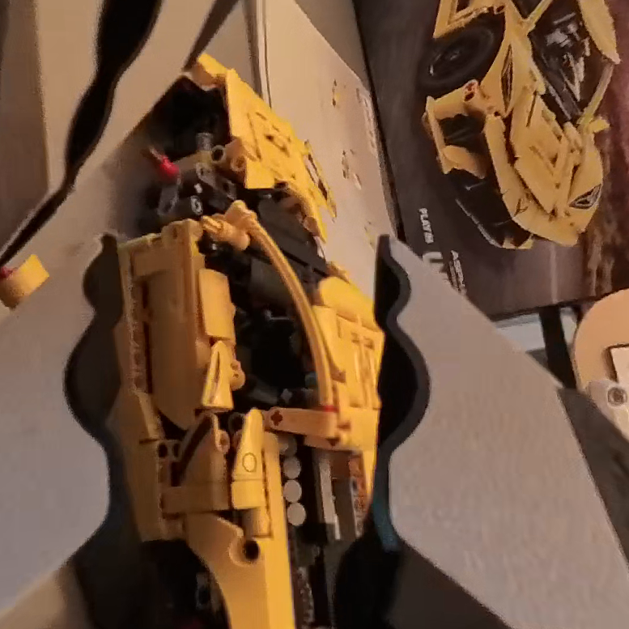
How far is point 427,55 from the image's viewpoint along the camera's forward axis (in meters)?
0.56

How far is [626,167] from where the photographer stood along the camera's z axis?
1.669ft

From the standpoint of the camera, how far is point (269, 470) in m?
0.21

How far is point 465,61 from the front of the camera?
552 millimetres
